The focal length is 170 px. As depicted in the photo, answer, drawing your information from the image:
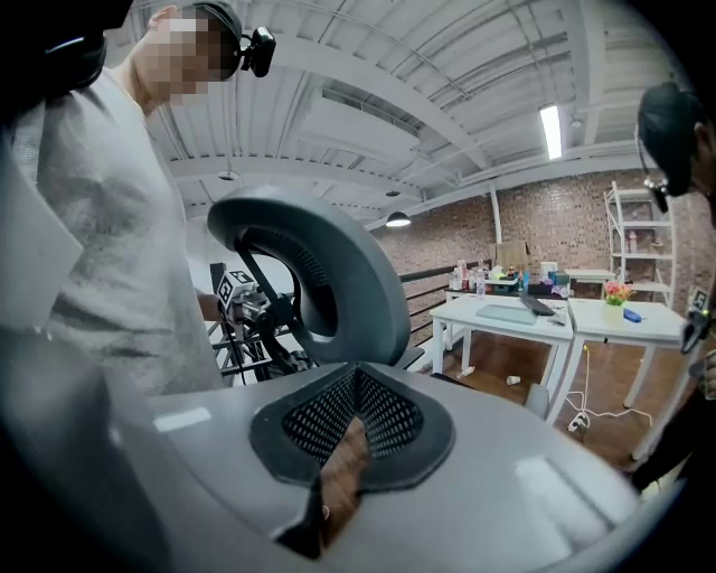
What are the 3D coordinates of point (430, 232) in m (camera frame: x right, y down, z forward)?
(1.793, -1.270, 4.036)

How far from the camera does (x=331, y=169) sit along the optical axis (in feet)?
8.57

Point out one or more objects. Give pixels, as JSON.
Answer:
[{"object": "backrest", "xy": [337, 281]}]

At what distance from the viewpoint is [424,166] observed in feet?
8.44

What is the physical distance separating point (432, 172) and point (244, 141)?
299.4 cm

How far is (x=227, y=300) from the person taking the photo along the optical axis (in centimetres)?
32.8

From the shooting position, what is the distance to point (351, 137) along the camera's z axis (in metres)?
1.64

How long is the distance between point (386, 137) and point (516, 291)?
2.18 meters

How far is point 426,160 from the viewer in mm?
2262

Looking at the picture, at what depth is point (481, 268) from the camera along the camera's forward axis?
4.680 ft

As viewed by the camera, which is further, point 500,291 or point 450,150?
point 450,150

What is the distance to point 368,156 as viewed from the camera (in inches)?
79.45

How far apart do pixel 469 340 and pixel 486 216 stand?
2.81 meters

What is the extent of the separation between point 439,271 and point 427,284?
2.76 metres

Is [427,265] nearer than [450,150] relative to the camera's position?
No

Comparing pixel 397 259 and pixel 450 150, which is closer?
pixel 450 150

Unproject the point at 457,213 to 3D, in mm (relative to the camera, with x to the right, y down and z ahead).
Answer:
(2184, -1548, 3344)

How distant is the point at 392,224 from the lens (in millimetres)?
3269
